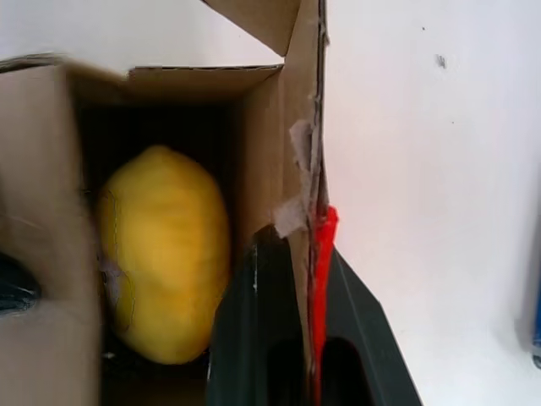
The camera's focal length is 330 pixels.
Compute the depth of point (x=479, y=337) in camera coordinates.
0.211 meters.
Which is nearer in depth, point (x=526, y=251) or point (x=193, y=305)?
Point (x=193, y=305) is nearer.
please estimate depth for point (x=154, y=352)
It's 0.099 meters away.
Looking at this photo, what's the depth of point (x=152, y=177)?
Estimated at 0.100 meters.
